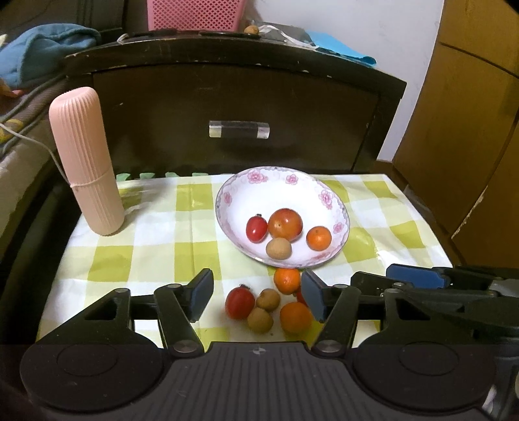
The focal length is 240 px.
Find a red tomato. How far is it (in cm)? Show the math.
Location: (240, 301)
Opposite edges: (229, 317), (249, 289)
Size in the image = sqrt((249 - 229)^2 + (317 - 289)^2) = 34 px
Physical size ≈ 3.5 cm
Depth = focal length * physical size / size in the image = 240 * 3.5 / 34 = 24.7 cm
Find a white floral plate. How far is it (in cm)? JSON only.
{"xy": [262, 190], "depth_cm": 36.9}
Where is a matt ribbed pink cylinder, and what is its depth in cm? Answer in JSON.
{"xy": [74, 113], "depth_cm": 16.2}
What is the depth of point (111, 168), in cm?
24.5
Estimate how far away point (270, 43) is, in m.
0.26
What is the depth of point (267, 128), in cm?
34.4
